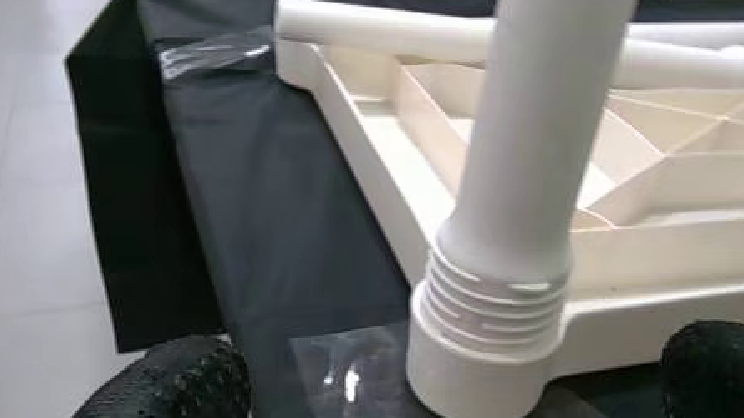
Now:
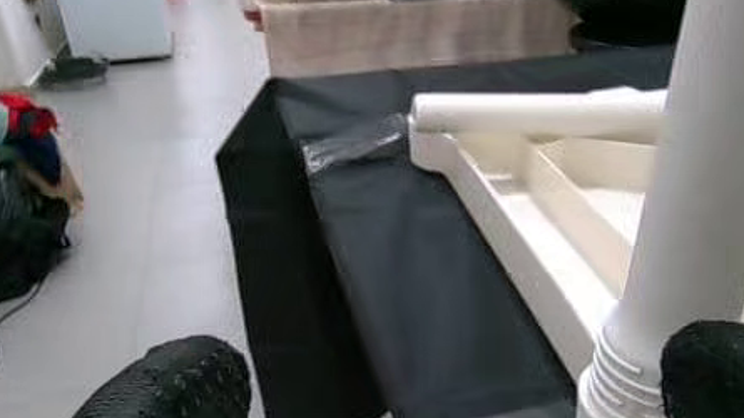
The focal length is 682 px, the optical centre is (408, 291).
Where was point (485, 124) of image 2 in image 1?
[354, 39]
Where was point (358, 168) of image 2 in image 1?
[221, 79]
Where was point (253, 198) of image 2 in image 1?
[110, 111]
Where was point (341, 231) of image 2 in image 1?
[192, 141]
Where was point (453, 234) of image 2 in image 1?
[313, 153]
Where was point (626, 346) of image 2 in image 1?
[461, 254]
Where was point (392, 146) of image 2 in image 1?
[258, 58]
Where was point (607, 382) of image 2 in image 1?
[441, 292]
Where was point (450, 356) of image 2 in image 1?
[295, 273]
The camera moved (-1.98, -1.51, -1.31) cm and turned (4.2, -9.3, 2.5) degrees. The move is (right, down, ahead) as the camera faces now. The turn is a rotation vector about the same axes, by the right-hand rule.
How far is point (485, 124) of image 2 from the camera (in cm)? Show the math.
Match in image 1: (354, 39)
Lens distortion: small
With the camera's turn undone = (354, 39) rotated by (-4.2, 9.3, -2.5) degrees = (455, 95)
Disparity in x = 455 - 485 = -30 px
Pixels from centre = 455 - 408 = 47 px
Depth = (focal length * move right - pixels from centre * move ahead) / disparity = (682 * (-1.98) - 47 * (-1.31)) / (-30) = (-1350.36 - (-61.57)) / (-30) = -1288.79 / (-30) = 43.0 cm
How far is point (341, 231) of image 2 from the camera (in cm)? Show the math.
Match in image 1: (192, 141)
Lens distortion: small
With the camera's turn undone = (192, 141) rotated by (-4.2, 9.3, -2.5) degrees = (306, 204)
Disparity in x = 306 - 341 = -35 px
Pixels from centre = 306 - 408 = -102 px
Depth = (focal length * move right - pixels from centre * move ahead) / disparity = (682 * (-1.98) - (-102) * (-1.31)) / (-35) = (-1350.36 - 133.62) / (-35) = -1483.98 / (-35) = 42.4 cm
